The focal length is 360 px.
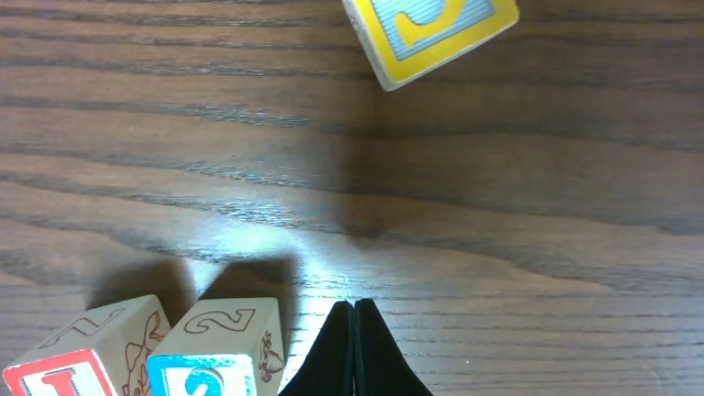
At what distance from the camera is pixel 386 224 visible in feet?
0.38

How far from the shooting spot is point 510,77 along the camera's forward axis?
10.4 cm

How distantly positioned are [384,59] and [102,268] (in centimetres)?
11.9

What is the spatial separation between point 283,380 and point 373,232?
66 mm

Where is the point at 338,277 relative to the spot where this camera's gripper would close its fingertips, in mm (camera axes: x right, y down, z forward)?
(-3, -7, 26)

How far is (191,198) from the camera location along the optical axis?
0.12 m

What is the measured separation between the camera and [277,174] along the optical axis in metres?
0.11

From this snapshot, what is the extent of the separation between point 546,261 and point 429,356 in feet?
0.17

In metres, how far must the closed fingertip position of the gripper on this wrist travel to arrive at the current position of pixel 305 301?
0.03

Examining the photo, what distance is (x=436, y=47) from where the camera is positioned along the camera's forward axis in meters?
0.08

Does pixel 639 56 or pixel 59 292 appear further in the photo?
pixel 59 292

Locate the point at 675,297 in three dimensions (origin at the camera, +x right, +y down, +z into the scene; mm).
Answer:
(108, 33, 116)

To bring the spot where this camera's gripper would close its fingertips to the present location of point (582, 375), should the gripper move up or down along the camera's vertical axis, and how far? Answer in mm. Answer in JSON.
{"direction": "down", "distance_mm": 28}

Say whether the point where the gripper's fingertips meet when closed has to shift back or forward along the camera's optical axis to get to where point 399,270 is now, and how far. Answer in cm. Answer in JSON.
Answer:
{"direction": "forward", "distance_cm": 2.4}

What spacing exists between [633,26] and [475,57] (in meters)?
0.04

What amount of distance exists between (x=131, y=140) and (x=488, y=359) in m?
0.14

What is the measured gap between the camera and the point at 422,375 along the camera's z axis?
0.418 feet

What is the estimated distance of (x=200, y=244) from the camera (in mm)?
120

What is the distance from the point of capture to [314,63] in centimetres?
10.6

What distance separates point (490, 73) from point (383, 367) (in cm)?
8.6

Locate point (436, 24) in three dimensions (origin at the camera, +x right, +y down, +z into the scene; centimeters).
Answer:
(1.8, -3.6, 7.5)

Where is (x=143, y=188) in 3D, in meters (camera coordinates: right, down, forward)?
(-0.068, -0.003, 0.117)

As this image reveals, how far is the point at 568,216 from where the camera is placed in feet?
0.37
